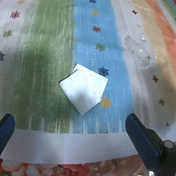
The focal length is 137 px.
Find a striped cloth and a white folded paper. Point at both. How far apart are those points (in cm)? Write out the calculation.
Striped cloth: pixel (45, 19), depth ≈ 28.1 cm
White folded paper: pixel (84, 90), depth ≈ 22.5 cm
Difference in the image plane ≈ 16.8 cm
Depth difference = 28.1 − 22.5 = 5.6 cm
Distance = √(difference in the image plane² + depth difference²) = √(16.8² + 5.6²) = 17.7 cm
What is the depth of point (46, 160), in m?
0.17
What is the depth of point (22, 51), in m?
0.23
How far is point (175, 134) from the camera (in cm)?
22.1
